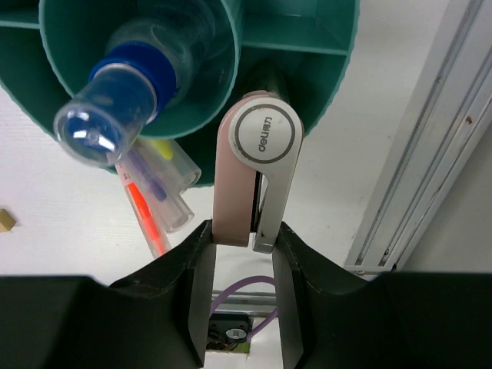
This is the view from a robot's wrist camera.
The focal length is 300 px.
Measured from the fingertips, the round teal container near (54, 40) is 0.105 metres away.
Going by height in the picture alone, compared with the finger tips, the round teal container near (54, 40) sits higher.
